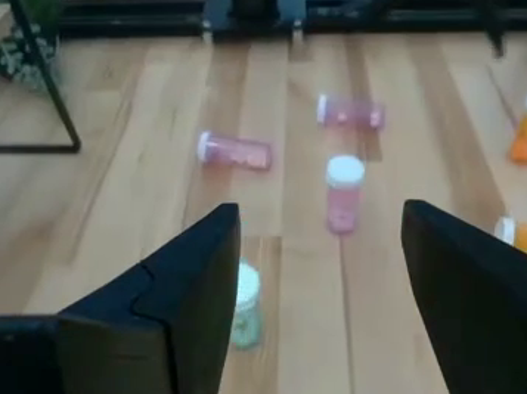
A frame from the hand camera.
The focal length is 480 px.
In image coordinates where x increases rightward, what sign, positive or negative, does the horizontal displacement from the pink bottle at (228, 151) to the white cap at (346, 167) have?
Answer: positive
Which side of the pink bottle at (228, 151) needs a block so the white cap at (346, 167) can't slide sideways into it, left or right, from the camera's view?
Answer: right
